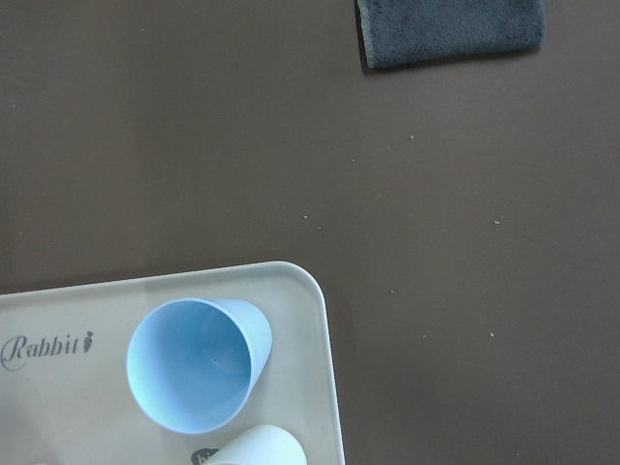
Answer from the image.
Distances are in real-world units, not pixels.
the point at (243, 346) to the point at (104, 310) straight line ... 120 millimetres
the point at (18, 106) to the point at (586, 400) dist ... 492 millimetres
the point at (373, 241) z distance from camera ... 325 millimetres
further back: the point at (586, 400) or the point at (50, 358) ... the point at (50, 358)
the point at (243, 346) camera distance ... 333 millimetres
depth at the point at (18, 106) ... 380 millimetres
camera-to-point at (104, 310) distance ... 358 millimetres
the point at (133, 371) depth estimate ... 264 millimetres
